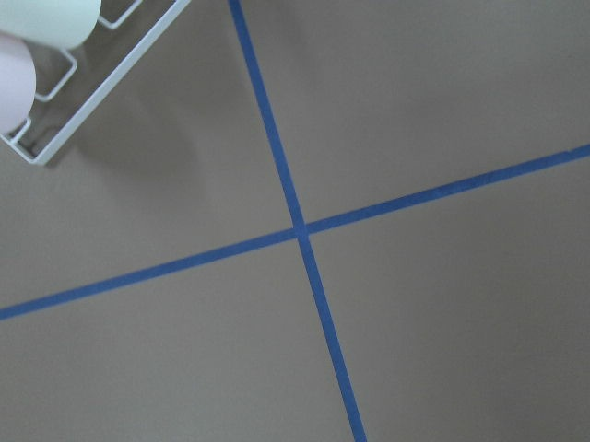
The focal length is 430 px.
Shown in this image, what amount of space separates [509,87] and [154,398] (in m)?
0.402

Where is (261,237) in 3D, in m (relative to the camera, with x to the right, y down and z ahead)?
(-0.029, 0.012, 0.367)

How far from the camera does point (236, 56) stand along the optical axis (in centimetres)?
37.0

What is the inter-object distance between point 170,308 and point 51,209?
0.137 meters

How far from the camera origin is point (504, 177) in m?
0.357

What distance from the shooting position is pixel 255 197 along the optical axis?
36.8cm

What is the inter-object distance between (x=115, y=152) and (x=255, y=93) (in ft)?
0.436

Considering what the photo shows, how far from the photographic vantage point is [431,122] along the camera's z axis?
0.361 metres

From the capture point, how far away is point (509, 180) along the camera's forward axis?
35.7cm

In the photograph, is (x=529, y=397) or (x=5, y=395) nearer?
(x=529, y=397)

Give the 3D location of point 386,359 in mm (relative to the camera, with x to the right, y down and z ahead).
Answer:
(77, 115, 361)

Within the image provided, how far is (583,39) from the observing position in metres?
0.355

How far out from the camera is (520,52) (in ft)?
1.174

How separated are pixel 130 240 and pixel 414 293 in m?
0.248

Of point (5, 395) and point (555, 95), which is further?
point (5, 395)

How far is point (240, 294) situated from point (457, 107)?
0.243 meters

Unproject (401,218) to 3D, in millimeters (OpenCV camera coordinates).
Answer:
(89, -4, 361)

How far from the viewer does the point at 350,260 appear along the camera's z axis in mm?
363

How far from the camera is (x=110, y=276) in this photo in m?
0.374

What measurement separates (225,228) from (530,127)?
27.0 centimetres
